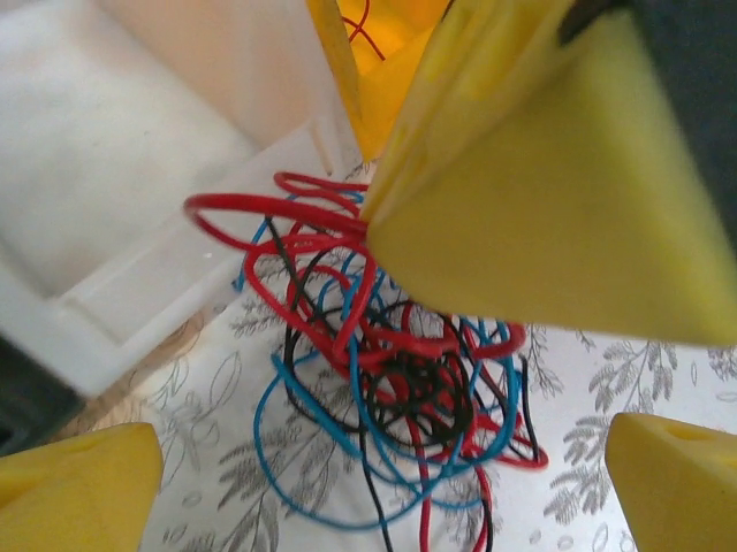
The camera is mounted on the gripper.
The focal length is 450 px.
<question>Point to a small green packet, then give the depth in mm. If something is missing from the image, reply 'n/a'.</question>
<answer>n/a</answer>
<question>Does point 682,390 lie beyond 400 mm of the camera? Write 1 for yes and 0 for no.</question>
<answer>0</answer>
<question>How far does the camera sit from the flowered table at 645,368? No need to be exact. Reply in plain English. If something is missing from the image, reply 'n/a'.</question>
<answer>Its depth is about 200 mm.</answer>
